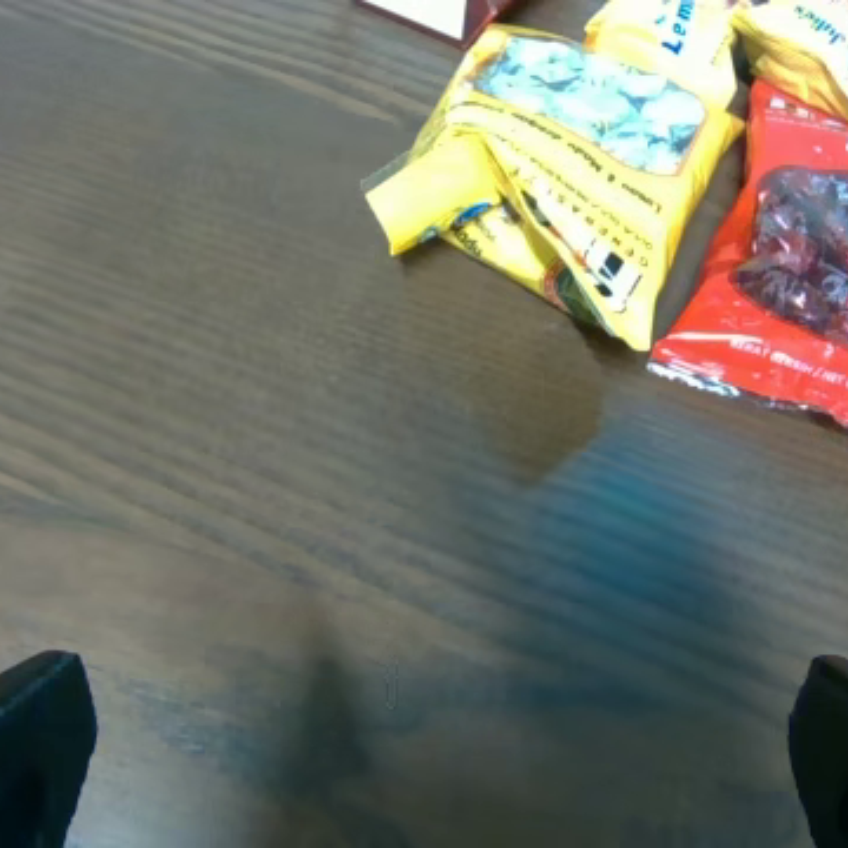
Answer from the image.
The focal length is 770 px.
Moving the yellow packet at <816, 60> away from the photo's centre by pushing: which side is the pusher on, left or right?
left
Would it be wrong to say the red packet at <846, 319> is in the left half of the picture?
yes
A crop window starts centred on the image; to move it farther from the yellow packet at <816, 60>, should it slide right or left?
left
